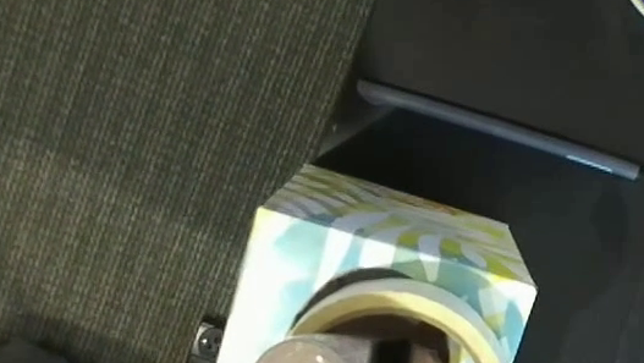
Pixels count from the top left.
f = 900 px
Query: At which pixel can you see a dark pen, and how far away, in mm?
Result: 505,130, 459 millimetres
